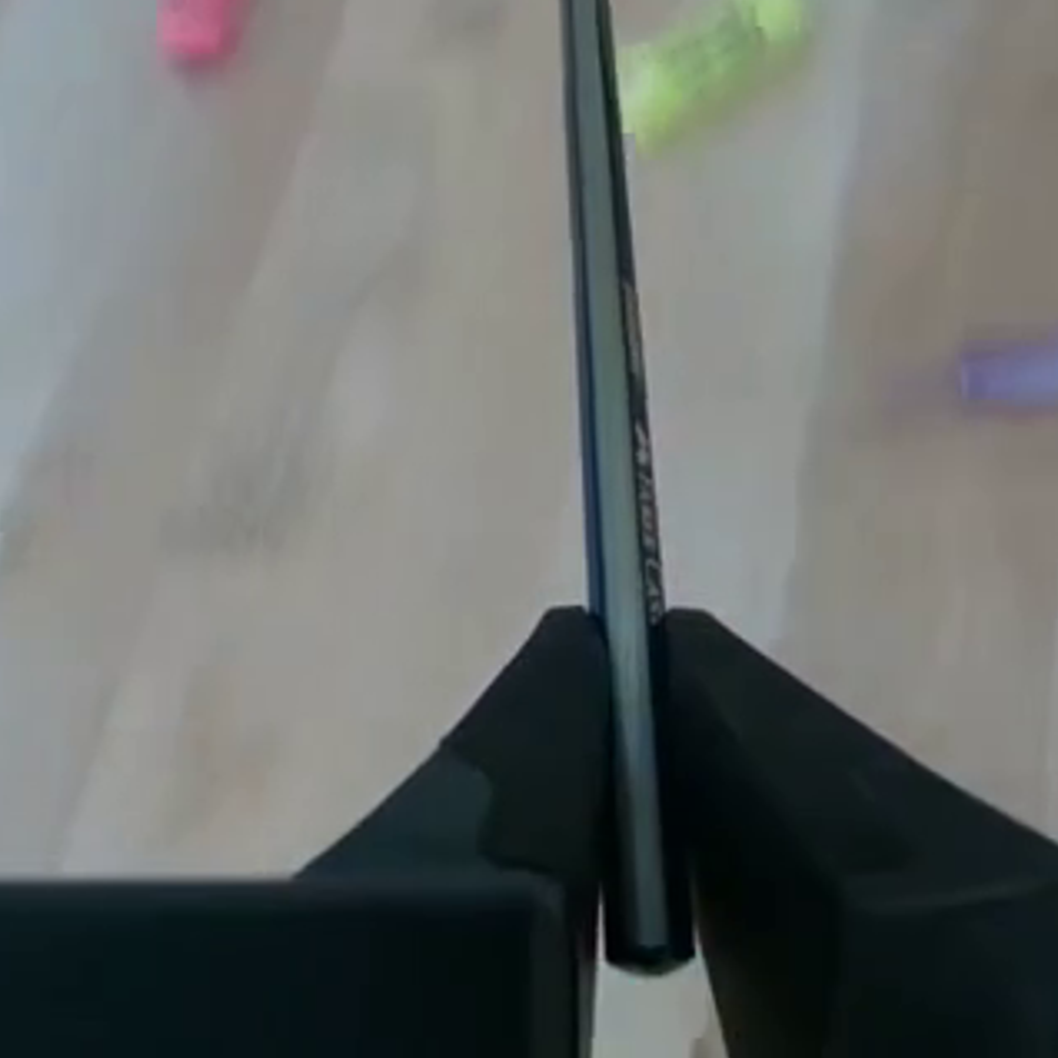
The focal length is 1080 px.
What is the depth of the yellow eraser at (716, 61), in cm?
25.9
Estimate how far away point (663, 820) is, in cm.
8.7
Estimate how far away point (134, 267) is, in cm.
28.0
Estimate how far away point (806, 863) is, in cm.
6.3
